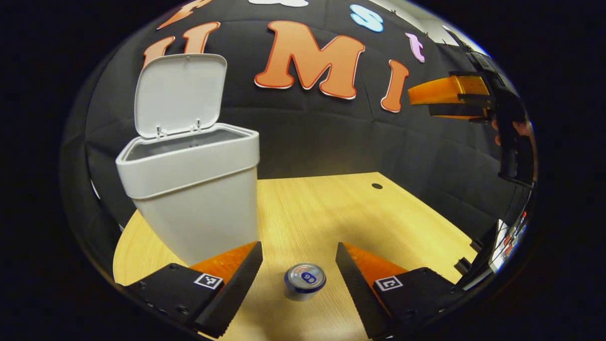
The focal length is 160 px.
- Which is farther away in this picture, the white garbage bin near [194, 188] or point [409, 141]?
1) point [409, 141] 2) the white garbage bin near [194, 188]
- 1
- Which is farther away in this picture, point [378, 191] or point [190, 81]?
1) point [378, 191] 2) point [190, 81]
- 1
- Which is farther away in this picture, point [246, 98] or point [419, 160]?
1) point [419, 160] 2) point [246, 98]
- 1
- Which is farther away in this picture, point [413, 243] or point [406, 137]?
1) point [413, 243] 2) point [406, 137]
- 2
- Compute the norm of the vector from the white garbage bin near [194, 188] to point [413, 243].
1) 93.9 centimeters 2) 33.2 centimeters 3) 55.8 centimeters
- 3
